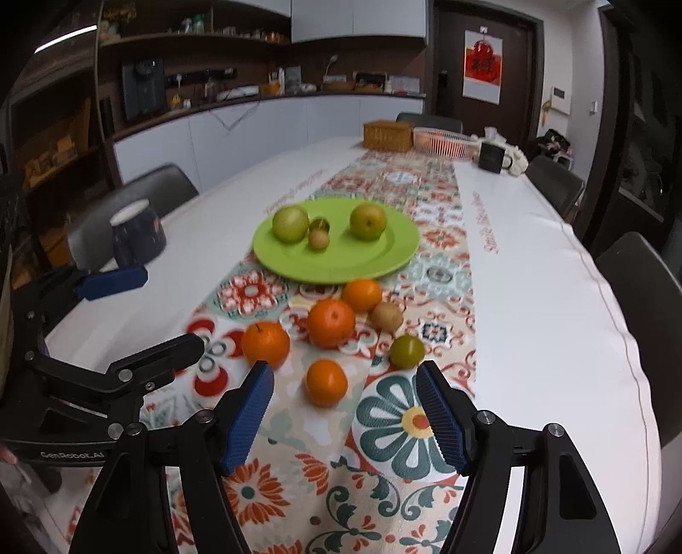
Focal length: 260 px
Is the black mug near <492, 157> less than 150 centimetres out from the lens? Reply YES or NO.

YES

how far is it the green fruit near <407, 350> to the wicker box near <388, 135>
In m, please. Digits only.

0.825

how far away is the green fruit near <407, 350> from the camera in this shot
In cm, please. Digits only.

19.8

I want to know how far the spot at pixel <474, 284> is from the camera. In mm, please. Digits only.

289

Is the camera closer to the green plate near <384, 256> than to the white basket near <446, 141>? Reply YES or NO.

YES

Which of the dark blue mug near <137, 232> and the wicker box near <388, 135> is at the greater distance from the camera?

wicker box

